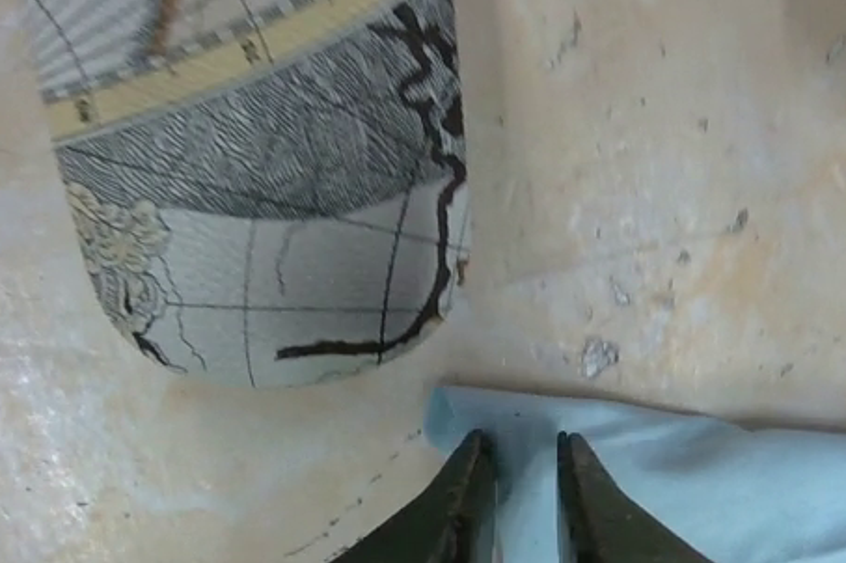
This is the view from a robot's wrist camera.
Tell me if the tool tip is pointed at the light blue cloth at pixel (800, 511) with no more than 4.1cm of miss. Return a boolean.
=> False
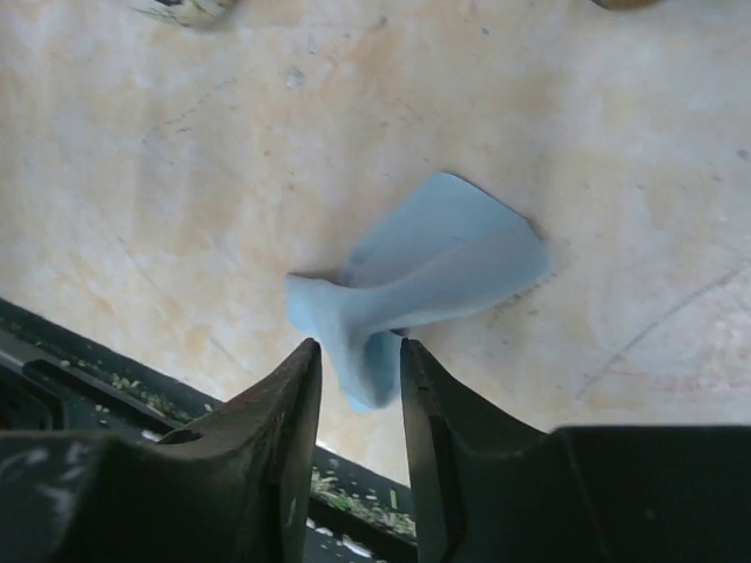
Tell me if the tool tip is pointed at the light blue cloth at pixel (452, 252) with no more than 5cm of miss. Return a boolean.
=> True
